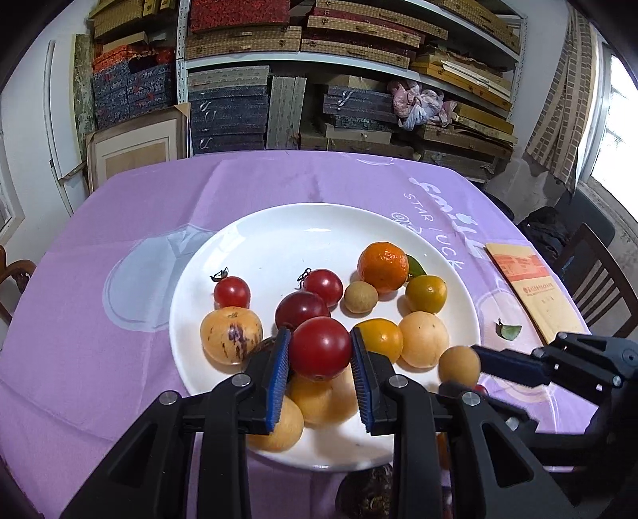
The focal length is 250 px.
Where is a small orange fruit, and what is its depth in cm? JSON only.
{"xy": [382, 265], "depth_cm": 20.4}
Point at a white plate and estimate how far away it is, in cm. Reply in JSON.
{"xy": [271, 246], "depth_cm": 25.4}
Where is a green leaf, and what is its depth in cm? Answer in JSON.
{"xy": [508, 332], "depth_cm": 20.9}
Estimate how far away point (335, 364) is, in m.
0.104
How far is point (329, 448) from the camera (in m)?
0.120
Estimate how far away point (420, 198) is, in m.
0.409
